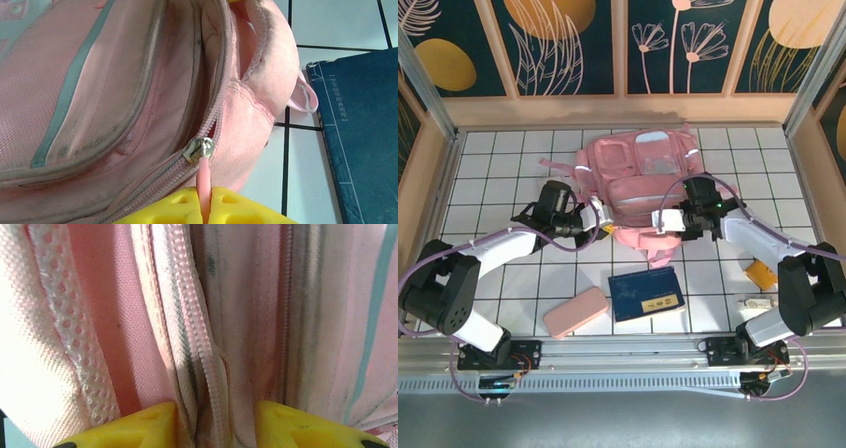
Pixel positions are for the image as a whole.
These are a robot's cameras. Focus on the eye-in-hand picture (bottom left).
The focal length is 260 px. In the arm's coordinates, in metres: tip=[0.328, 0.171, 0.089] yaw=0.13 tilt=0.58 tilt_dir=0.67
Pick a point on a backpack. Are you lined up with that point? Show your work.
Backpack: pixel (316, 290)
Spot straight below the gripper: (216, 414)
Offset right in the image ~ 0.042 m
Offset up in the image ~ 0.043 m
Image right, in the arm's axes = (cos(yaw), sin(yaw)) = (cos(0.13), sin(0.13)) = (0.992, 0.130)
Image up, in the arm's axes = (-sin(yaw), cos(yaw)) = (-0.130, 0.992)
Move = offset right * image right + offset up * image up = 0.042 * (0.992, 0.130) + 0.043 * (-0.130, 0.992) = (0.036, 0.048) m
Target = tip + move = (0.328, 0.171) + (0.036, 0.048) = (0.364, 0.219) m
Length of the move = sqrt(0.036**2 + 0.048**2) = 0.060 m
Lined up (within 0.02 m)? 0.060 >= 0.02, so no
